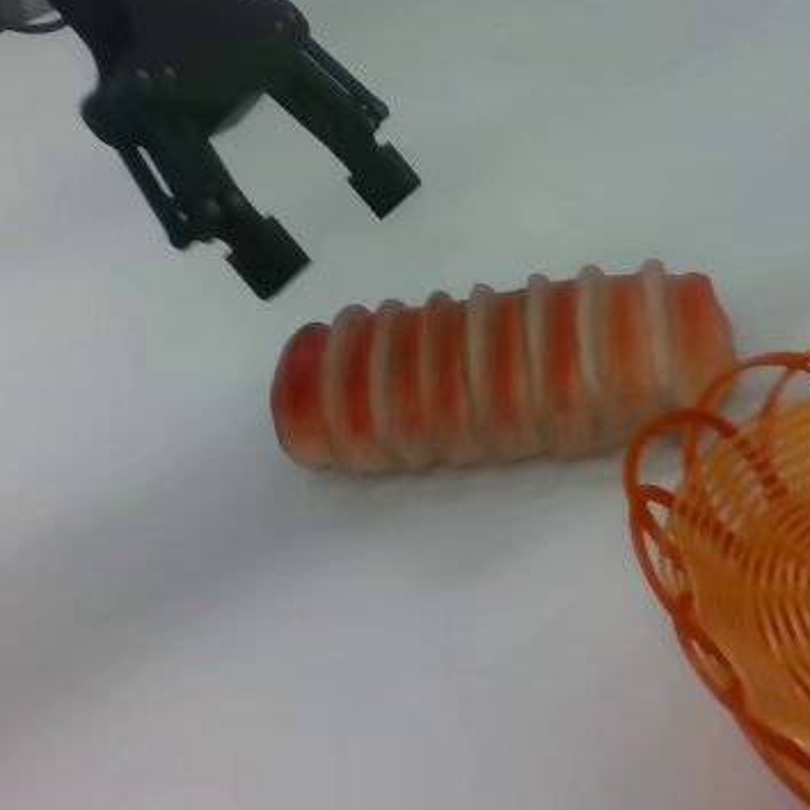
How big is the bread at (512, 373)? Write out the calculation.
Physical size ≈ 15.7 cm
Edge pixels: (273, 414), (731, 337)
Size in pixels = sqrt((731 - 273)^2 + (414 - 337)^2) = 464 px
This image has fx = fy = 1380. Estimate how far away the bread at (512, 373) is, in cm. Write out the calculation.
Distance = focal length * physical size / size in pixels = 1380 * 15.7 / 464 = 46.7 cm
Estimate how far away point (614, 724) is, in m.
0.387
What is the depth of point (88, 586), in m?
0.491
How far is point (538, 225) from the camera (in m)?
0.581
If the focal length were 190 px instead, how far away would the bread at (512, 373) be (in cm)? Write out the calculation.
Distance = focal length * physical size / size in pixels = 190 * 15.7 / 464 = 6.4 cm
